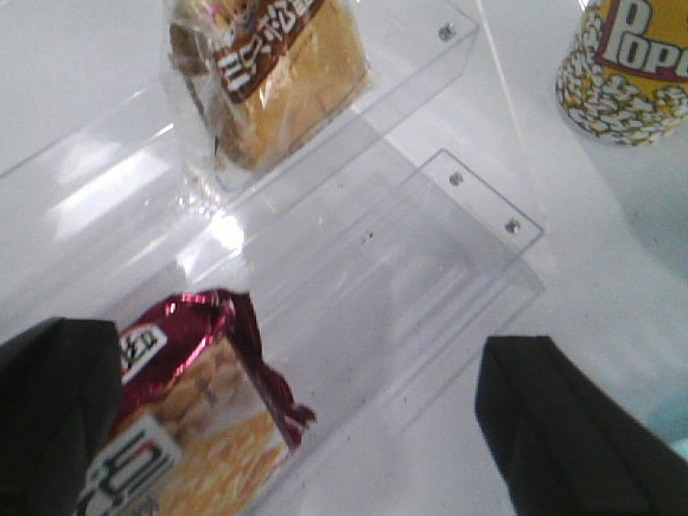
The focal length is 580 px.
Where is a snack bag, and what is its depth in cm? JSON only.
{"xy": [267, 53], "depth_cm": 21.6}
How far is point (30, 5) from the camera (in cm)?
47.1
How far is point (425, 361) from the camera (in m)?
0.333
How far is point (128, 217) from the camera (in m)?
0.377
